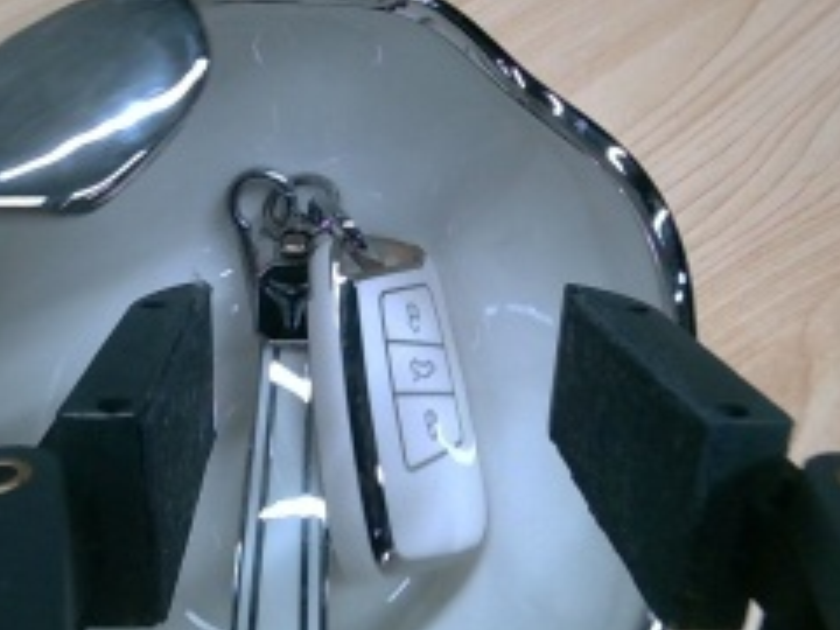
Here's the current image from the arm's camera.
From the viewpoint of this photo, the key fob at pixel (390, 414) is 5.4 in away.
